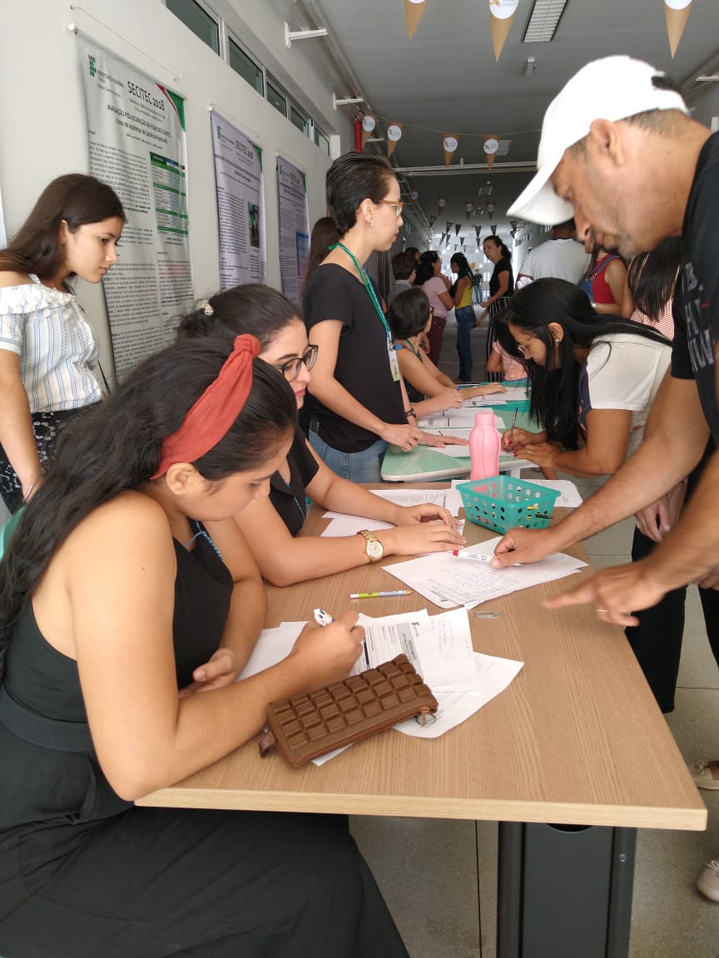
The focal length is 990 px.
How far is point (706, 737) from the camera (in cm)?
215.1
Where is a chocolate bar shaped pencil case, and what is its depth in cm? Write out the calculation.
Location: (346, 711)
Endpoints: (260, 743), (423, 682)
Span in the image = √((423 - 260)² + (743 - 682)²) = 174 px
Real span ≈ 21.2 cm
Depth = focal length × real span / span in the image = 990 × 21.2 / 174 = 120.6 cm
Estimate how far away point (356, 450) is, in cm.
248.2
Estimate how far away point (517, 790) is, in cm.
110.7
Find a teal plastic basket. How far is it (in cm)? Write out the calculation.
Location: (507, 503)
Endpoints: (462, 499), (553, 506)
Span in the image = √((553 - 462)² + (506 - 499)²) = 91 px
Real span ≈ 17.0 cm
Depth = focal length × real span / span in the image = 990 × 17.0 / 91 = 184.9 cm
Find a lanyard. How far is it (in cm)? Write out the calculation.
Location: (367, 288)
Endpoints: (340, 243), (391, 344)
Span in the image = √((391 - 340)² + (344 - 243)²) = 113 px
Real span ≈ 28.4 cm
Depth = focal length × real span / span in the image = 990 × 28.4 / 113 = 248.8 cm
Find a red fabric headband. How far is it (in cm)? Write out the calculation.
Location: (213, 409)
Endpoints: (157, 478), (257, 340)
Span in the image = √((257 - 157)² + (478 - 340)²) = 170 px
Real span ≈ 20.8 cm
Depth = focal length × real span / span in the image = 990 × 20.8 / 170 = 121.1 cm
